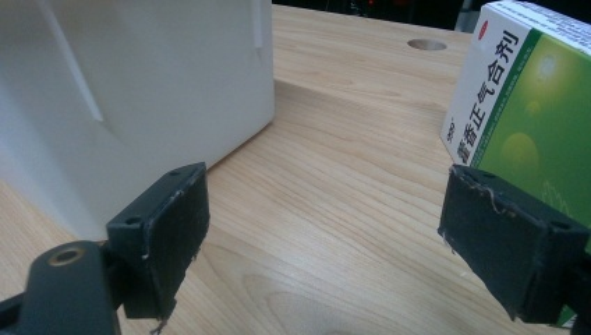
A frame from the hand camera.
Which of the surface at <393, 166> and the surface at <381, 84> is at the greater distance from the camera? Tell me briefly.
Probably the surface at <381, 84>.

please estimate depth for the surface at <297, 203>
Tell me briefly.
I'd estimate 180 mm.

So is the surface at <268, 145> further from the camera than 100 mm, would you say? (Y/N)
Y

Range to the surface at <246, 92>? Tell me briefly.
About 200 mm from the camera.

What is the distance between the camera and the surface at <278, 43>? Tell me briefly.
Close to 412 mm.

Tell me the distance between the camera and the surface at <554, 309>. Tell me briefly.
Roughly 65 mm from the viewpoint.

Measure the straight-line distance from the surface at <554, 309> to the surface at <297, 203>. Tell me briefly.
The distance is about 128 mm.

